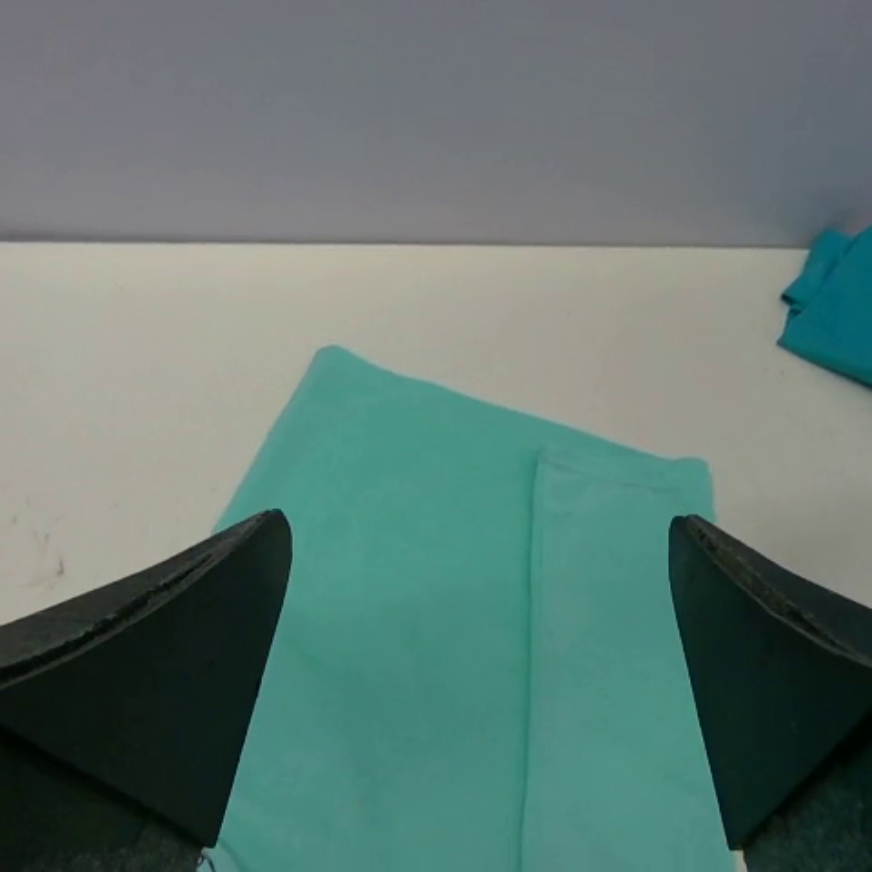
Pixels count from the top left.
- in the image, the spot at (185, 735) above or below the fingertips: below
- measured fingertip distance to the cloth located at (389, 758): 10.4 in
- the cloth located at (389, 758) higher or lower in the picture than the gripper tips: lower
